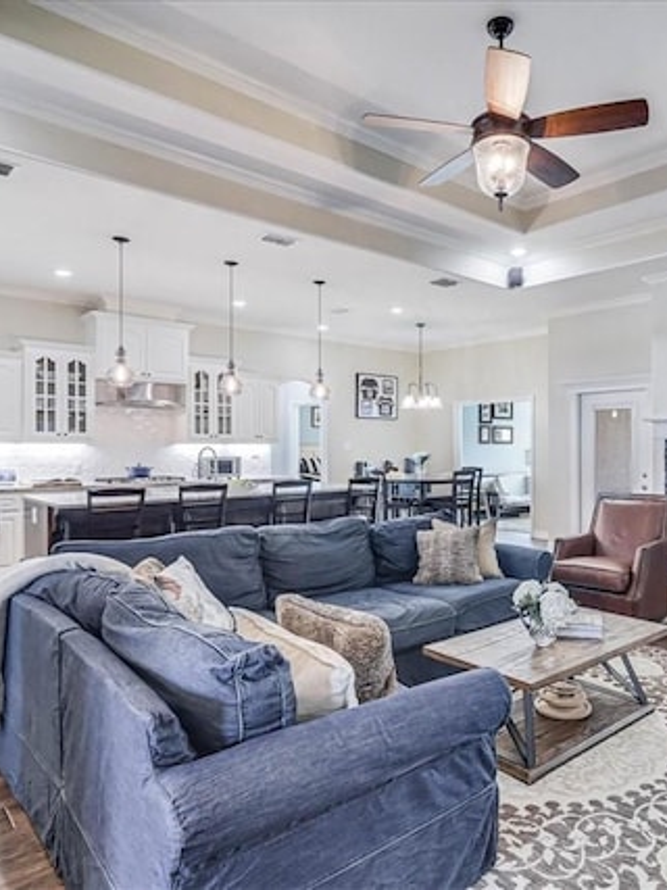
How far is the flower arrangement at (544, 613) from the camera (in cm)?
295.3
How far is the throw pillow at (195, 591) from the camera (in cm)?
250.8
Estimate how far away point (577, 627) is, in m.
3.08
